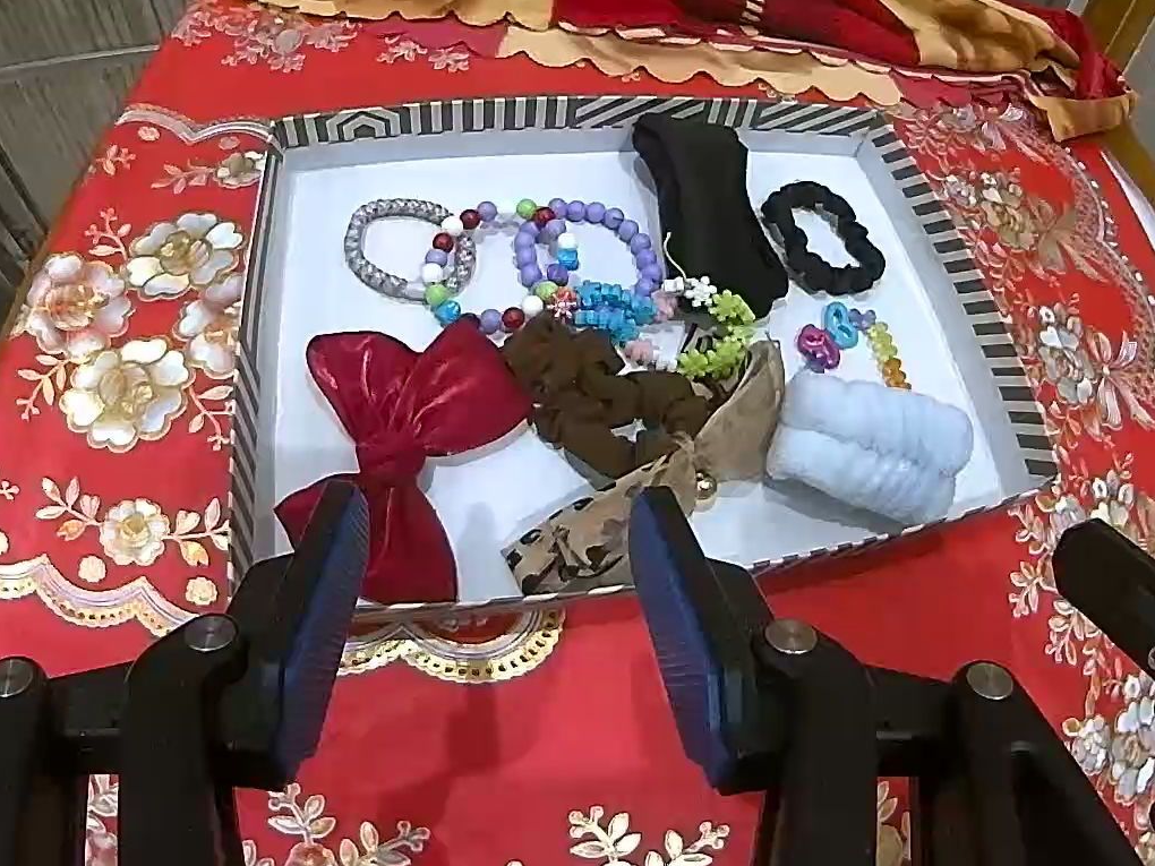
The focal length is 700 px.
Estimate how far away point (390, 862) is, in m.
0.184
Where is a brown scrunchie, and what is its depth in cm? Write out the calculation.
Position in the image: (575, 378)
Opposite edges: (523, 326), (666, 454)
Size in the image = √((666 − 523)² + (454 − 326)²) = 192 px
Real size ≈ 7.3 cm
Distance = focal length × real size / size in the image = 700 × 7.3 / 192 = 26.6 cm
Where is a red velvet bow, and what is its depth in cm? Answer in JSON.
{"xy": [405, 409], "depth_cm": 24.9}
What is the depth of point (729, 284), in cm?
28.3
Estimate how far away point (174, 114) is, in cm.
36.6
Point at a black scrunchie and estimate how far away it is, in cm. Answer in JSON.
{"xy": [815, 276], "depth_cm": 30.2}
